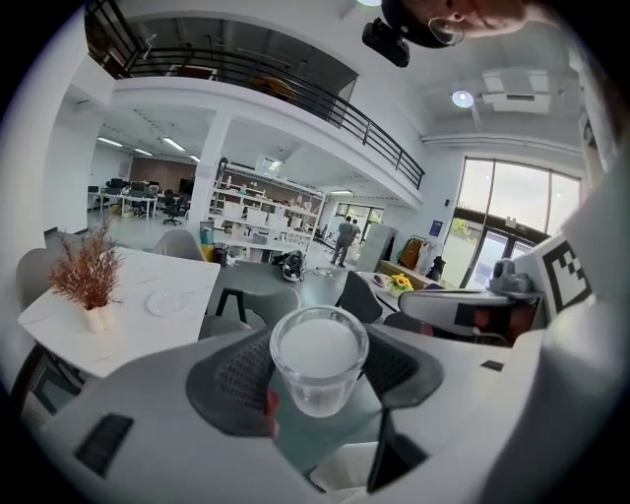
<question>Could you check if the surface at [179, 253] is closer to the camera than 2 meters?
a. Yes
b. No</question>
<answer>a</answer>
<question>Please report the distance between the lens and the surface at [416, 183].
a. 1.06 meters
b. 3.65 meters
c. 1.96 meters
d. 0.57 meters</question>
<answer>b</answer>
<question>The surface at [263, 307] from the surface at [179, 253], distance?
a. 0.19 meters
b. 0.09 meters
c. 0.38 meters
d. 0.77 meters</question>
<answer>d</answer>
<question>Tell me the distance between the camera and the surface at [340, 180].
a. 4.47 meters
b. 8.05 meters</question>
<answer>a</answer>
